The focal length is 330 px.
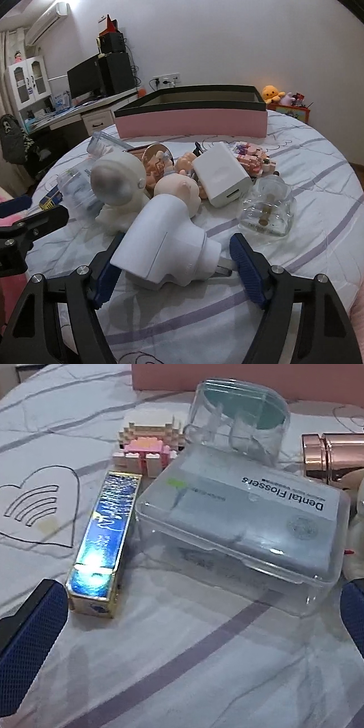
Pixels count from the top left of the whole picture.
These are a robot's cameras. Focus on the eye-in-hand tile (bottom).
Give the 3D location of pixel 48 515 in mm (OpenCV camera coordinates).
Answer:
(-72, -14, 166)

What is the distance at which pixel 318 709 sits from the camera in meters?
0.107

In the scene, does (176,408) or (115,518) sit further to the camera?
(176,408)

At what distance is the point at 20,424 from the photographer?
221mm

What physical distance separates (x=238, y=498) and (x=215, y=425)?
4.8 cm

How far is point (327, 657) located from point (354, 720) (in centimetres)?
3.0

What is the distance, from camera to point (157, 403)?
243 mm

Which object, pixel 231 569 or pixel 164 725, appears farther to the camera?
pixel 231 569

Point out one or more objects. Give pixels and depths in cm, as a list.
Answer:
- dental flosser box (241, 520): 12.9 cm
- bed (209, 696): 11.3 cm
- blue carton (105, 541): 14.2 cm

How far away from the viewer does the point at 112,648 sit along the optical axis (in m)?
0.124

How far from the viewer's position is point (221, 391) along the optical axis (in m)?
0.148

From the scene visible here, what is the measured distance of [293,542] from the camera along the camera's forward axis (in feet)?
0.403

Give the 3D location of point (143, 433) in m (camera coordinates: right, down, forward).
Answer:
(-0.023, -0.066, 0.188)

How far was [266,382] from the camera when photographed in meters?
0.253

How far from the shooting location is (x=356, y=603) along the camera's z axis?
8.6 centimetres

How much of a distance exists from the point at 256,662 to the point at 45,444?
186mm

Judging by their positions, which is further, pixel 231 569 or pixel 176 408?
pixel 176 408

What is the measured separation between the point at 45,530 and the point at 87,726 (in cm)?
9.8
